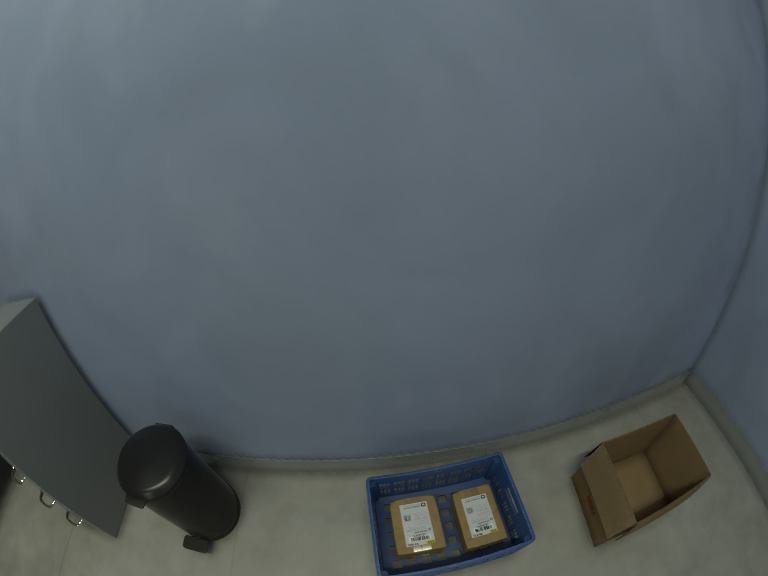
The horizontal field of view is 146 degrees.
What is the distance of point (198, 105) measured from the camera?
0.350 m

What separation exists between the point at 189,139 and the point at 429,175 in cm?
39.8

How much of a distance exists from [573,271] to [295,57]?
0.652 metres

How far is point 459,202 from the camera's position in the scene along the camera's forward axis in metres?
0.472

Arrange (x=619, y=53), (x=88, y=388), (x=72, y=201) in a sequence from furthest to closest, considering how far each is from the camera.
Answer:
1. (x=88, y=388)
2. (x=72, y=201)
3. (x=619, y=53)

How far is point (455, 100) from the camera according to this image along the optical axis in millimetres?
386

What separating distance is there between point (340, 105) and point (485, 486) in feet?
3.276

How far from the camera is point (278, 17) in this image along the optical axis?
0.974ft

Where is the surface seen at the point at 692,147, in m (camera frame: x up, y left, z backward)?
(0.350, -0.768, -0.404)

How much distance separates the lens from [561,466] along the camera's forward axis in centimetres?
80.1

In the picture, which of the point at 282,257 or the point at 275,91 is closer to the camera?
the point at 275,91

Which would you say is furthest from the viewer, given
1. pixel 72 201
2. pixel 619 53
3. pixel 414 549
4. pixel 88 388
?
pixel 88 388

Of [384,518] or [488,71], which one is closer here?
[488,71]

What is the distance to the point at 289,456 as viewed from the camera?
33.00 inches

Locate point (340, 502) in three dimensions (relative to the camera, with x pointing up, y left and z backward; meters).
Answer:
(-0.684, 0.139, -0.786)

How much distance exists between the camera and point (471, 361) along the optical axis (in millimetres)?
660

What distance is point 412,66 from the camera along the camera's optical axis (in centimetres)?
35.7

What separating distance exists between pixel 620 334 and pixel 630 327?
4.2 cm

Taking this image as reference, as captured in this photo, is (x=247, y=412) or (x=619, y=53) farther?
(x=247, y=412)

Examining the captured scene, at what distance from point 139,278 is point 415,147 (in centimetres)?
59.9

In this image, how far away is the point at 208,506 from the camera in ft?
1.916

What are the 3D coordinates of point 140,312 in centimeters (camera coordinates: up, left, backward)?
(-5.6, 55.6, -53.0)

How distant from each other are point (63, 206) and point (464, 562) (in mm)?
1228
